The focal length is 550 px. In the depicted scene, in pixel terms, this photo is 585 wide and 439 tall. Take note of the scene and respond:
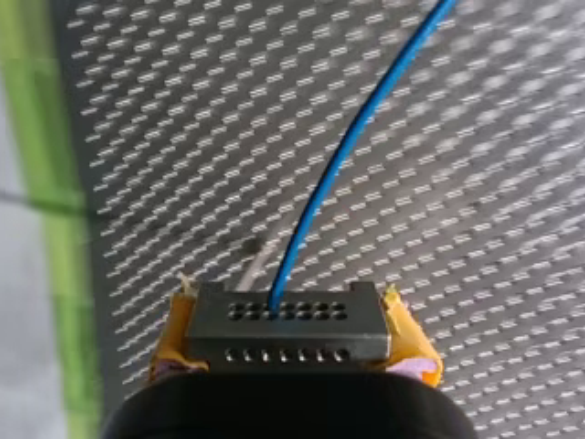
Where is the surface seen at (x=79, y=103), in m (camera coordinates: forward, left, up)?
(0.397, 0.154, 0.084)

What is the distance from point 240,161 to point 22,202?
0.659 ft

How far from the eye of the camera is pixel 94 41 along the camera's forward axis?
37.3 cm

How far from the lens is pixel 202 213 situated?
0.41 metres

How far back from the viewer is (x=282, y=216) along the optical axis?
0.40 metres

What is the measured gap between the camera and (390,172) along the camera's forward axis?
1.184 ft

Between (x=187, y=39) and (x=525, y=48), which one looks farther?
(x=187, y=39)

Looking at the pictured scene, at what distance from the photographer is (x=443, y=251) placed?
0.38m

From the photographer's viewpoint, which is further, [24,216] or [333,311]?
[24,216]

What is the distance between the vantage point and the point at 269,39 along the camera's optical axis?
0.34 meters

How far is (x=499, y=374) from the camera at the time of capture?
1.326 feet

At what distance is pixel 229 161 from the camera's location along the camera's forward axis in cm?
38.7

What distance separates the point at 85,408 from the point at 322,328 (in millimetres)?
517

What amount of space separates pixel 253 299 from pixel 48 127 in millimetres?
349

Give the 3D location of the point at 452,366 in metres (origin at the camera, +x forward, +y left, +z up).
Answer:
(0.414, -0.120, -0.110)

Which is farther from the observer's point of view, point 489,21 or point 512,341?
point 512,341

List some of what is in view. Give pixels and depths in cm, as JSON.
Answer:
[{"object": "grey connector", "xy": [287, 339], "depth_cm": 11.1}]

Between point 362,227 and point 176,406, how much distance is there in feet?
1.03
